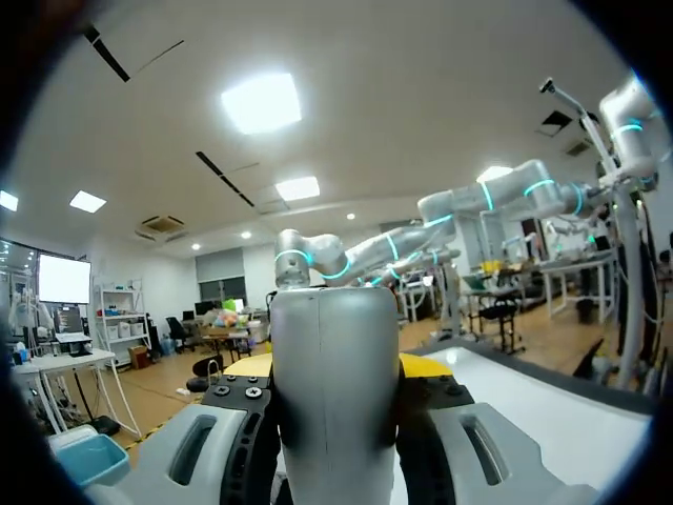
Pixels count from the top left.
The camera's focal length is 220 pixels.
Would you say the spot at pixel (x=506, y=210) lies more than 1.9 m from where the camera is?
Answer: yes
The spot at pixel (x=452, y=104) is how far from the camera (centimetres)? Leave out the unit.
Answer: 170.6
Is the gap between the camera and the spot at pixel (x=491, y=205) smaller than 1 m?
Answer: yes
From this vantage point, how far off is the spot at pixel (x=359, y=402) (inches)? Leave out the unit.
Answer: 2.7
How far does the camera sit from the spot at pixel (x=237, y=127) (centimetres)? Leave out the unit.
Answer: 169.7
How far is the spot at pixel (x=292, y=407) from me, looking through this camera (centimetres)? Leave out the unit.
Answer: 7.1
